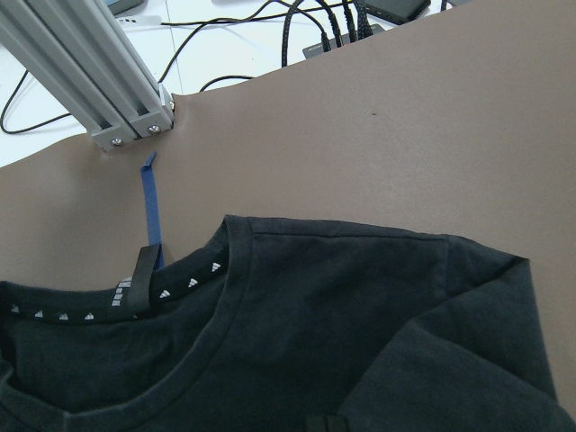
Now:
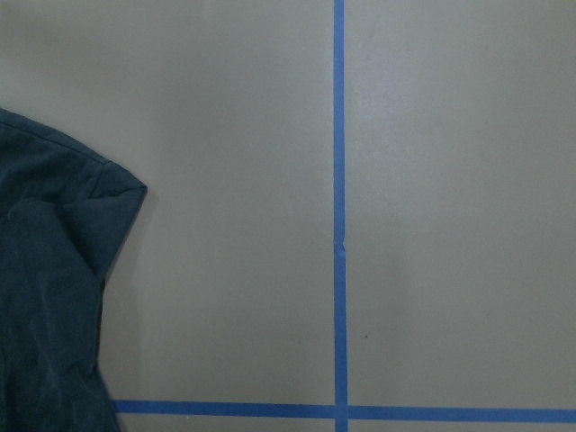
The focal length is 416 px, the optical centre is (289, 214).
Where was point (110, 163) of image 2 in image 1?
[451, 237]
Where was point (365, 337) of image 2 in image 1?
out of view
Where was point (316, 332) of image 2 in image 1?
out of view
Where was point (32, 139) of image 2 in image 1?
[315, 242]
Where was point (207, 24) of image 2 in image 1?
[463, 42]
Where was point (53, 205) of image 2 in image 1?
[400, 324]
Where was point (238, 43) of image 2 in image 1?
[519, 47]
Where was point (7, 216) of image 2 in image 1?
[330, 363]
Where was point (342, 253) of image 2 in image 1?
out of view
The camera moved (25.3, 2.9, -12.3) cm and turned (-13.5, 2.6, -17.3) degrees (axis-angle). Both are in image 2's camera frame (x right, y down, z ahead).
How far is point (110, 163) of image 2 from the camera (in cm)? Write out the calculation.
In image 1: (451, 237)
Lens distortion: small
Corrected for the turn = (451, 237) rotated by (13.5, -2.6, 17.3) degrees = (431, 184)
Disparity in x = 431 − 110 = 321 px
Pixels from centre = 431 − 289 = 142 px
Depth = (focal length × move right − pixels from centre × move ahead) ÷ disparity = (416 × 25.3 − 142 × (-12.3)) ÷ 321 = (10524.8 − (-1746.6)) ÷ 321 = 12271.4 ÷ 321 = 38.2 cm
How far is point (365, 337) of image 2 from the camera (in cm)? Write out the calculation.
In image 1: out of view, so can't triangulate
Depth by eye ≈ 33.7 cm
